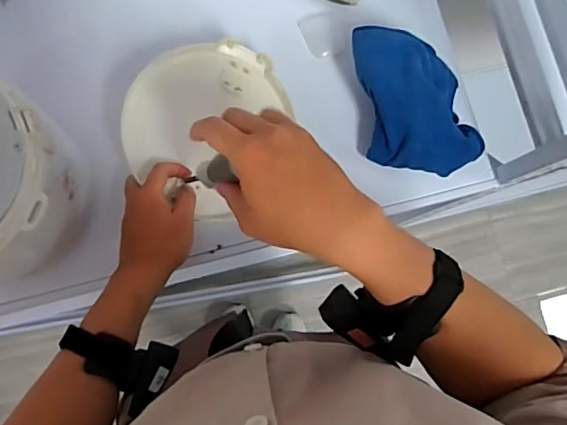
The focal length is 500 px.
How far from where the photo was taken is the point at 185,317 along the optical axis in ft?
5.20

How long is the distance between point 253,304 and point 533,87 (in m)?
1.14

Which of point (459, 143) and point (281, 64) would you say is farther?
point (281, 64)

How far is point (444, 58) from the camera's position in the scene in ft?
2.23

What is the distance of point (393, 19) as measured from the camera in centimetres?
68.7

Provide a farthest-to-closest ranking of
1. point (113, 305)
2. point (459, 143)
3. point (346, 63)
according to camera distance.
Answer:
point (346, 63), point (459, 143), point (113, 305)

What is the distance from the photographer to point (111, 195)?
62.1 cm

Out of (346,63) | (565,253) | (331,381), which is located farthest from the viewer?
(565,253)

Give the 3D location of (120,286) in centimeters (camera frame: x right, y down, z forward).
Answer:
(-16.0, 7.2, 49.3)

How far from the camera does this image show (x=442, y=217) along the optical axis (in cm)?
160.5

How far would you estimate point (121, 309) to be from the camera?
1.567 ft

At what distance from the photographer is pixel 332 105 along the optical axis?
0.70m

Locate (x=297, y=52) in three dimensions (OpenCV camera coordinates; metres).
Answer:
(0.019, -0.219, 0.678)

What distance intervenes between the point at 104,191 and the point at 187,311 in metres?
1.03

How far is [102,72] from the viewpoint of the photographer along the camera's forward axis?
2.154 feet

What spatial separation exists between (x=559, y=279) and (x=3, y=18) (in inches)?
73.40

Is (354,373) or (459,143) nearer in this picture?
(354,373)

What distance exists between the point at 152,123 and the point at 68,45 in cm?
20.7

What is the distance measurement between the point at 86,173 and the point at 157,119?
0.10 meters

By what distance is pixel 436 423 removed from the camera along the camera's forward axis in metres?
0.29

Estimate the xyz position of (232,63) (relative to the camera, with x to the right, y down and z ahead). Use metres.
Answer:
(-0.063, -0.182, 0.605)

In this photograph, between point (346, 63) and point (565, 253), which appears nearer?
point (346, 63)

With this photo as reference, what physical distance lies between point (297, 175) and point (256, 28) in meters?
0.40
